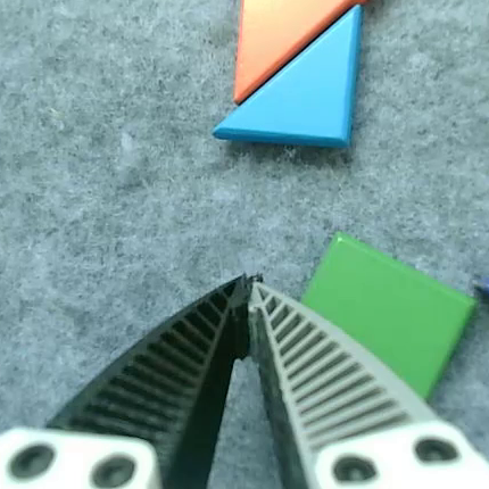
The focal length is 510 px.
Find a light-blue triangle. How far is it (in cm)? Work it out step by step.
Location: (304, 105)
Opposite edges: (283, 67), (349, 141)
Span in the image = sqrt((349 - 283)^2 + (141 - 67)^2) = 99 px
Physical span ≈ 2.5 cm
Depth = focal length * physical span / span in the image = 510 * 2.5 / 99 = 12.9 cm
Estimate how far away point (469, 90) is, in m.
0.126
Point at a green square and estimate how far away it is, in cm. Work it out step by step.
Location: (409, 318)
Opposite edges: (312, 279), (452, 349)
Span in the image = sqrt((452 - 312)^2 + (349 - 279)^2) = 157 px
Physical span ≈ 3.5 cm
Depth = focal length * physical span / span in the image = 510 * 3.5 / 157 = 11.4 cm
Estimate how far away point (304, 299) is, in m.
0.124
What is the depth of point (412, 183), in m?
0.128
